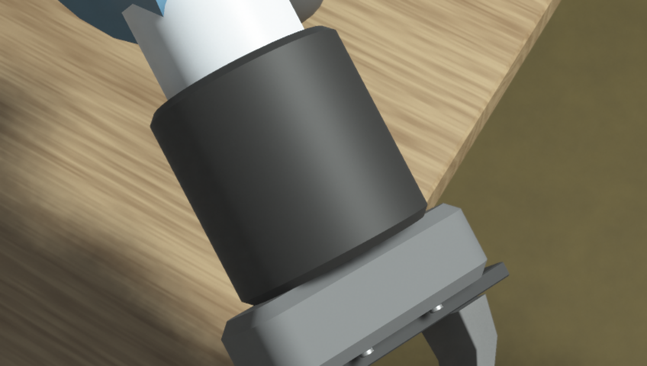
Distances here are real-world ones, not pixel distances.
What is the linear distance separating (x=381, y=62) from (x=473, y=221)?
0.779m

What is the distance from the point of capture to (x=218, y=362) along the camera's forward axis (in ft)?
1.797

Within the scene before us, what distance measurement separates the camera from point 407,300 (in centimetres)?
42.1

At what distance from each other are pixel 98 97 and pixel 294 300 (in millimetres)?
245

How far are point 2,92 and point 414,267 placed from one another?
10.75 inches

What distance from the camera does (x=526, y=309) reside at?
1331mm

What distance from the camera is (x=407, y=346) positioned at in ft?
4.303

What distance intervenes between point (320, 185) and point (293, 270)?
0.094ft

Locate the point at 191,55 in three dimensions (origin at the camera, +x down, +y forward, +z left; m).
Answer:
(-0.042, 0.411, 0.044)

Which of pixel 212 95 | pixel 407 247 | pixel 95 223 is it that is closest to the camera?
pixel 212 95

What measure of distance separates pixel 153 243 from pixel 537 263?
84.4 cm

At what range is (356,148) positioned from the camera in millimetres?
407

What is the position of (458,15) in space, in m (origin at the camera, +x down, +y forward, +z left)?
(-0.085, 0.632, -0.069)

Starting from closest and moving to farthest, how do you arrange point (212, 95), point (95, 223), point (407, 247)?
point (212, 95) < point (407, 247) < point (95, 223)

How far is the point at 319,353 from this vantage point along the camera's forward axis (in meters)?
0.399

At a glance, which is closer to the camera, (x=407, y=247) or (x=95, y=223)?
(x=407, y=247)

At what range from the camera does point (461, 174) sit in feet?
4.608

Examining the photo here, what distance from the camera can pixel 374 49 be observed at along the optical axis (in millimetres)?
622

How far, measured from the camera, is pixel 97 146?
597 millimetres

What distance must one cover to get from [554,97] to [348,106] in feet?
3.527

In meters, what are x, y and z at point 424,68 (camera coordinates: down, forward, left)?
(-0.057, 0.618, -0.050)

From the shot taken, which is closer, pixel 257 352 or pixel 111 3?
pixel 257 352
